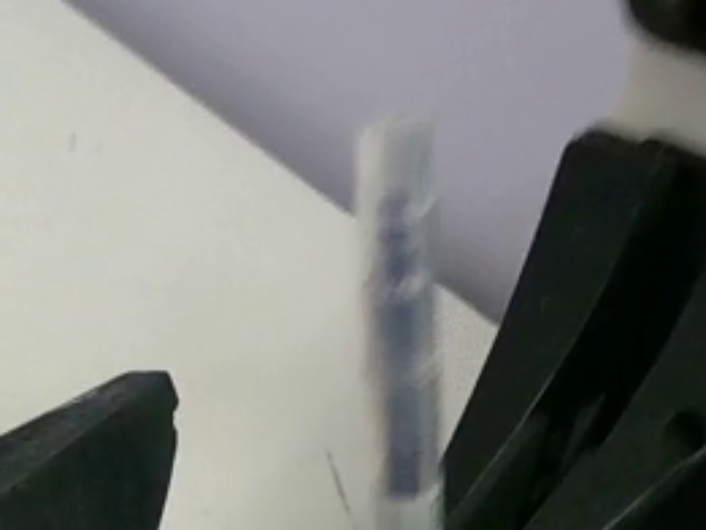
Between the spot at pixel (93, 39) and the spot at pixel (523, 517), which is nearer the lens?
That's the spot at pixel (523, 517).
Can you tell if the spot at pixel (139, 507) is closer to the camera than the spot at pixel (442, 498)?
yes
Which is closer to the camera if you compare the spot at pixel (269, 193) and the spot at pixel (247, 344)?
The spot at pixel (247, 344) is closest.
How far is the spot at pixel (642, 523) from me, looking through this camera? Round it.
7 inches from the camera.
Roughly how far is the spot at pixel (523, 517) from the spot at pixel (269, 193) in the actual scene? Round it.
My estimate is 24 inches.
